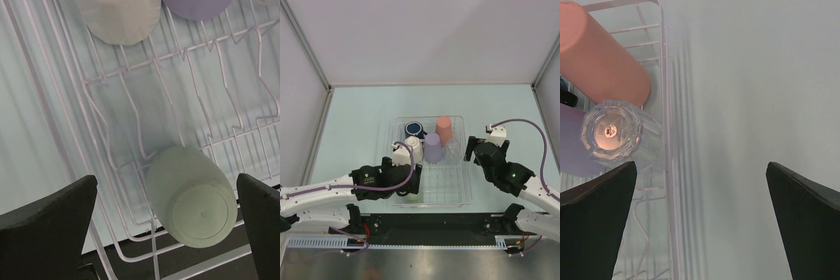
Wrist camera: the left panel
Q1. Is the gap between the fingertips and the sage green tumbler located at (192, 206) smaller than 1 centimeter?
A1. no

